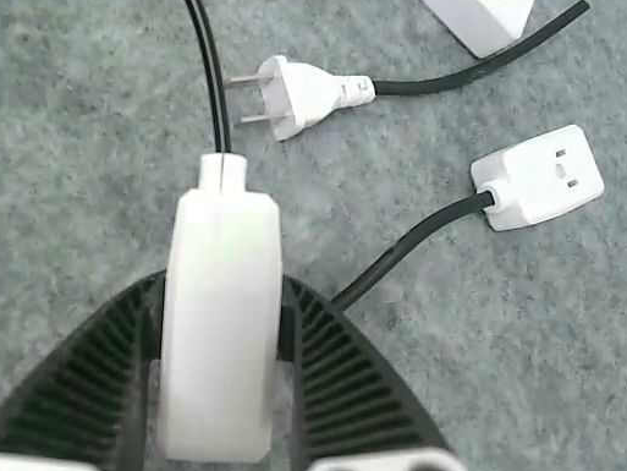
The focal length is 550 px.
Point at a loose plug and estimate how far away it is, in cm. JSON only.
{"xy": [291, 96], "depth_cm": 16.3}
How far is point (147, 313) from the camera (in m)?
0.113
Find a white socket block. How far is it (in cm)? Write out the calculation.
Pixel: (220, 228)
Opposite edges: (211, 461), (233, 155)
Size in the image = √((233 - 211)² + (461 - 155)²) = 307 px
True size ≈ 6.5 cm
Distance = focal length × true size / size in the image = 550 × 6.5 / 307 = 11.6 cm
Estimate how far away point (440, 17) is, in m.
0.220
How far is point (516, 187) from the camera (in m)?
0.194
